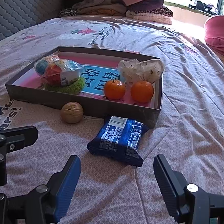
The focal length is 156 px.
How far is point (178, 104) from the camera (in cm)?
28.1
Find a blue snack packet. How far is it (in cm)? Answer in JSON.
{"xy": [118, 140], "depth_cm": 18.1}
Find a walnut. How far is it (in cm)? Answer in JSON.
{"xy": [71, 112], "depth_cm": 21.5}
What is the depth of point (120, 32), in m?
0.616
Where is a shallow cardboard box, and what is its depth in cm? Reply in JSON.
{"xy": [98, 108], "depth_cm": 23.0}
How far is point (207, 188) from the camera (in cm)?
15.7
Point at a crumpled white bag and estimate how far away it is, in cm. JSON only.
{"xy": [140, 69], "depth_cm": 26.6}
